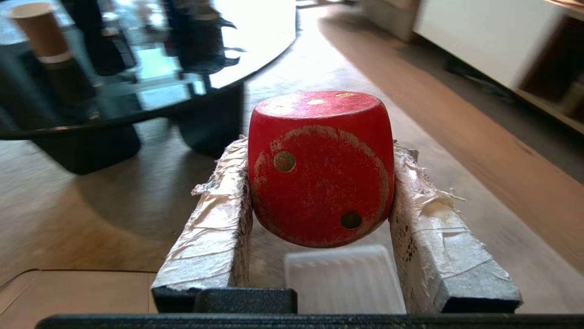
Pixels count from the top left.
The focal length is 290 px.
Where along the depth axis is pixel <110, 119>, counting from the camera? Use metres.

0.466 metres

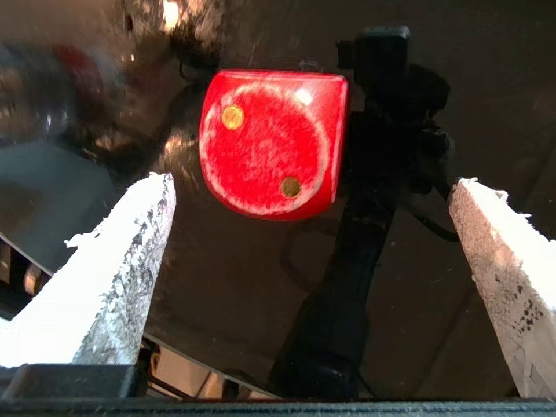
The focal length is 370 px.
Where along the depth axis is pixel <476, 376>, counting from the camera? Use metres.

0.198 metres

